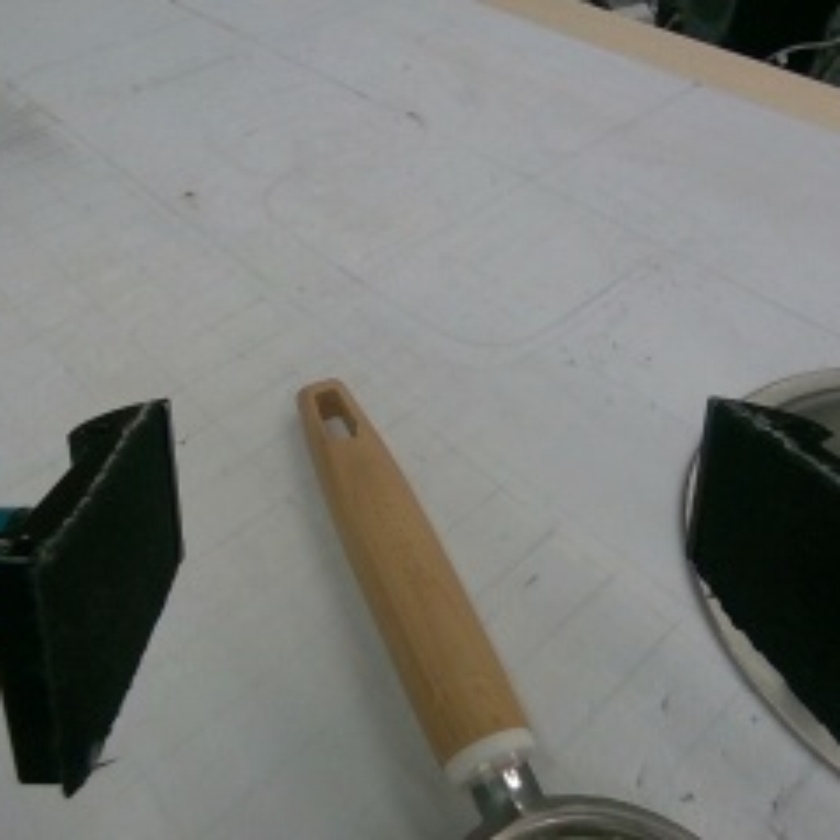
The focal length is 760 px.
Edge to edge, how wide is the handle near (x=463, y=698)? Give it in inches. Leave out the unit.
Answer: 0.8
